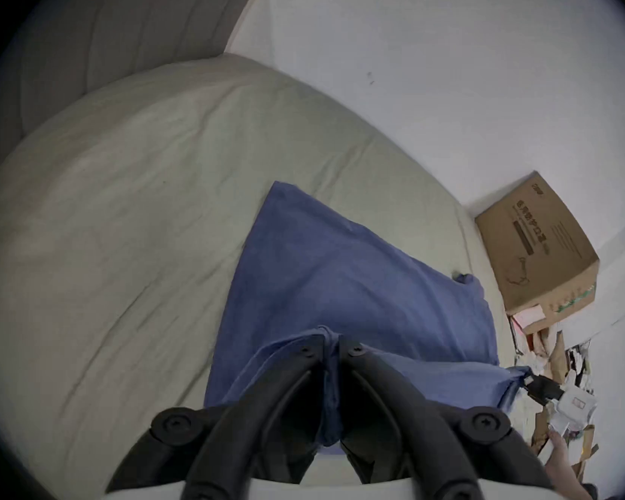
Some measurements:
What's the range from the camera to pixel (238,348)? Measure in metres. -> about 0.167 m
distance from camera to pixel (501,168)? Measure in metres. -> about 0.735 m
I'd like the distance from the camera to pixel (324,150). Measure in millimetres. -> about 428 mm
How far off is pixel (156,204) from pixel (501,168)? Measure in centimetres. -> about 128.6 cm
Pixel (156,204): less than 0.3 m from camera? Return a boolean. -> true
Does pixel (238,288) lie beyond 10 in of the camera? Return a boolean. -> false
